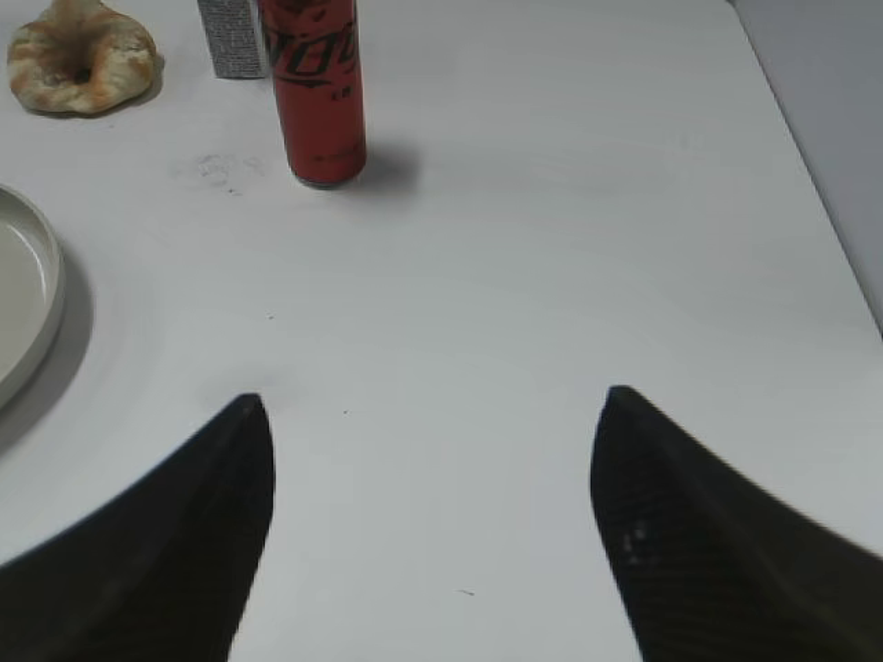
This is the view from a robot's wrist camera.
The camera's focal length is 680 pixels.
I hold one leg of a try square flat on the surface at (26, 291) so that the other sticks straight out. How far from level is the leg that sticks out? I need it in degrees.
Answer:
87
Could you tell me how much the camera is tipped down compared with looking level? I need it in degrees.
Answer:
55
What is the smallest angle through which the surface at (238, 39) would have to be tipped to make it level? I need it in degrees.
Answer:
88
